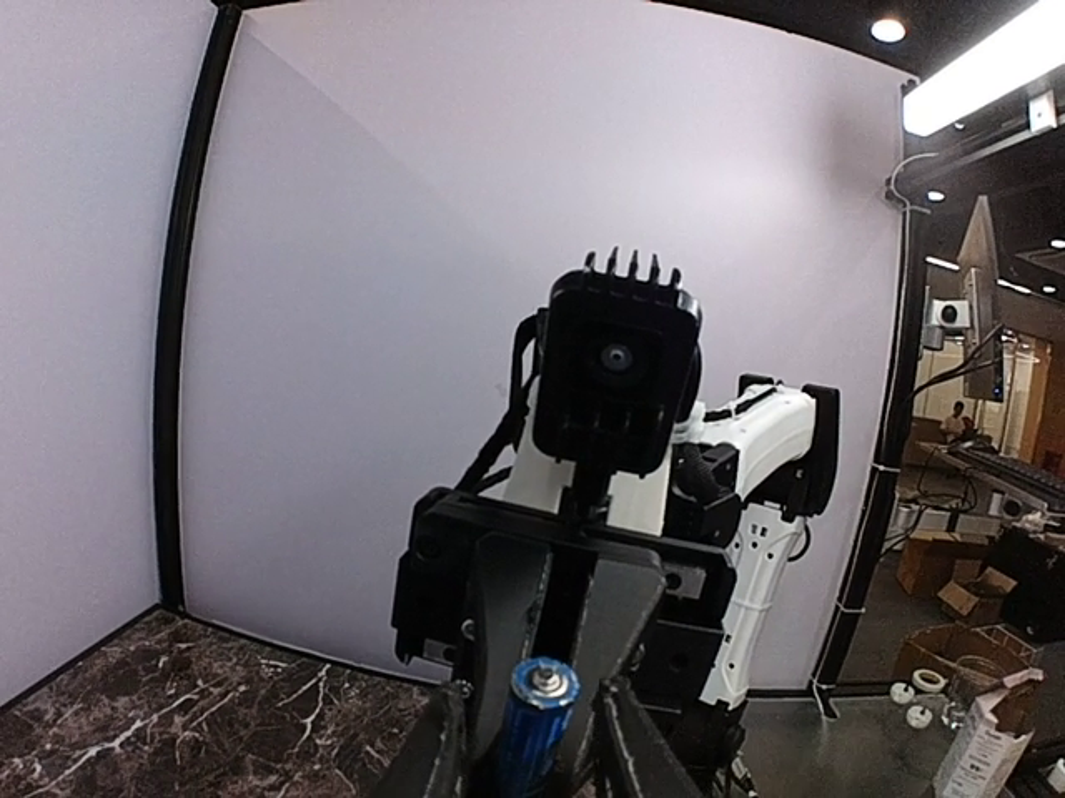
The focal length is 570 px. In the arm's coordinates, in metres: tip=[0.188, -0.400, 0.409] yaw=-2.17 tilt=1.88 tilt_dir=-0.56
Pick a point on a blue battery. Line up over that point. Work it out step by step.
Blue battery: at (544, 689)
Going straight down, the gripper lands: below the picture
Offset right in the picture ≈ 0.001 m
Offset up in the picture ≈ -0.012 m (measured parallel to the ground, though from here the point appears above the landing spot)
Picture right, in the arm's axes = (cos(yaw), sin(yaw)) = (cos(-2.17), sin(-2.17)) = (-0.564, -0.826)
Picture up, in the arm's axes = (-sin(yaw), cos(yaw)) = (0.826, -0.564)
Move = offset right · picture right + offset up · picture up = 0.001 · (-0.564, -0.826) + (-0.012) · (0.826, -0.564) = (-0.010, 0.006) m
New position = tip + move = (0.188, -0.400) + (-0.010, 0.006) = (0.178, -0.394) m
Distance to move = √((-0.010)² + 0.006²) = 0.012 m
Lined up already (within 0.02 m)? 0.012 < 0.02, so yes
